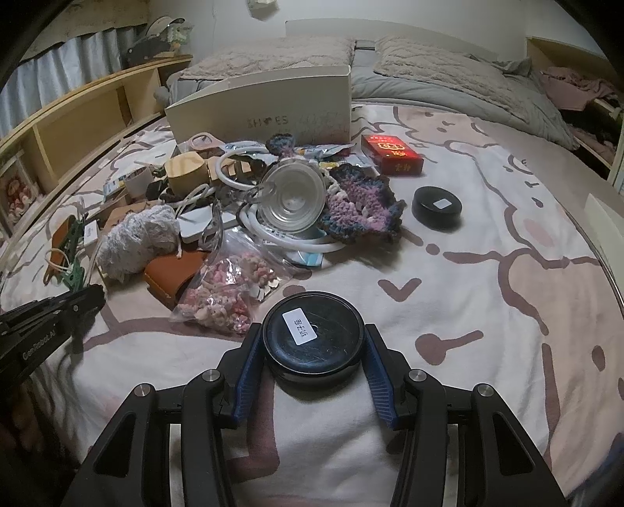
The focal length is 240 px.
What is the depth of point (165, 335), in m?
0.125
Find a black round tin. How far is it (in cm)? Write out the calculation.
Position in the image: (312, 338)
Opposite edges: (263, 339), (363, 339)
Size in pixels = 363 − 263 = 100 px
True size ≈ 4.4 cm
Distance from the camera = focal length × true size / size in pixels = 240 × 4.4 / 100 = 10.6 cm
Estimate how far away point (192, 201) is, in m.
0.198
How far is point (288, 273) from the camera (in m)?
0.161
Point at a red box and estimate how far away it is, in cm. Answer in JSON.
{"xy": [391, 154], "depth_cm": 24.8}
